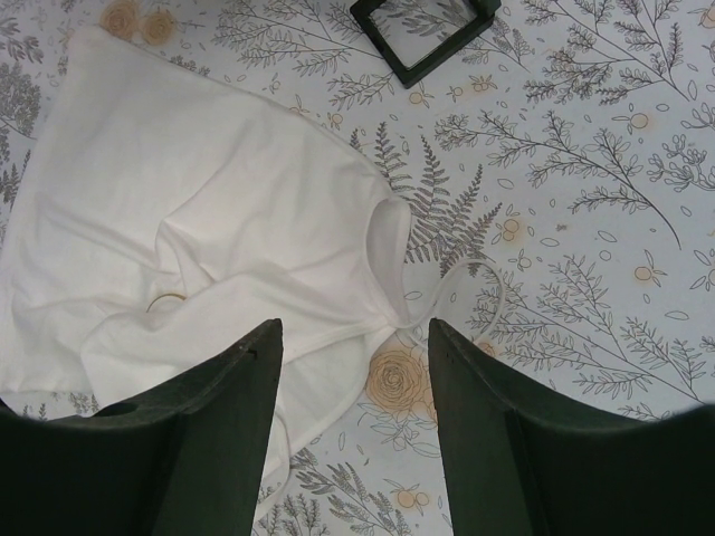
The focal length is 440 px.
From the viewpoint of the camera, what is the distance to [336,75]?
1.011ft

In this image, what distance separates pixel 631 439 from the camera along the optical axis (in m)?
0.042

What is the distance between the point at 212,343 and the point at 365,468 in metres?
0.133

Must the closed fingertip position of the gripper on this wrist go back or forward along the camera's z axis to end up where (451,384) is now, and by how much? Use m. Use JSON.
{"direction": "back", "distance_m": 0.038}

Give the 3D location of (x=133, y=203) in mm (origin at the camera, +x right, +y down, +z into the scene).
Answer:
(-180, -55, 350)

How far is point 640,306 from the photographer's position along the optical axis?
252mm

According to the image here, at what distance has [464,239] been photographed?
0.281m

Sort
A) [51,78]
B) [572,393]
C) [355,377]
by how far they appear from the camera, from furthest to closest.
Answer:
1. [51,78]
2. [355,377]
3. [572,393]

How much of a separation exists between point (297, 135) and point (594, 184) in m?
0.196

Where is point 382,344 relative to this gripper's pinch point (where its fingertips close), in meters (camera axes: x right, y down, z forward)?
(0.018, 0.029, 0.144)

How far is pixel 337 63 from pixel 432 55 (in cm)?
6.8

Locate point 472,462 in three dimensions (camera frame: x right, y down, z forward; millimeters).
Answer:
(24, 40, 92)

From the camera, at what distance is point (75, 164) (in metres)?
0.367

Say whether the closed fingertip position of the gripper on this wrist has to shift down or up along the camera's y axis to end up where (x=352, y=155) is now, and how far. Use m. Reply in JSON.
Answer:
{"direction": "up", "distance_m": 0.099}

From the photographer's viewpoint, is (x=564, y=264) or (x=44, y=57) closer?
(x=564, y=264)

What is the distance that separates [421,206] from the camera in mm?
289

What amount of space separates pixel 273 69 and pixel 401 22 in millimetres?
98

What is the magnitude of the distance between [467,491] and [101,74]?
417mm

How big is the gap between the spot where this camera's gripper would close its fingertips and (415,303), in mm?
145

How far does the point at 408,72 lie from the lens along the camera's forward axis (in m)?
0.288

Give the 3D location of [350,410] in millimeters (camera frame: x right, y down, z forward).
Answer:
(-5, 93, 297)

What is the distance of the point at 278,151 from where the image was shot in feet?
1.032

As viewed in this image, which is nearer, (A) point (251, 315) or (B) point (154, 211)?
(A) point (251, 315)

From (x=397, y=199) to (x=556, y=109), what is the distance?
112 mm

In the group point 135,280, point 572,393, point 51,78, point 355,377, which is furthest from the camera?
point 51,78

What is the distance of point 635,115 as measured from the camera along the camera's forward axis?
10.06 inches
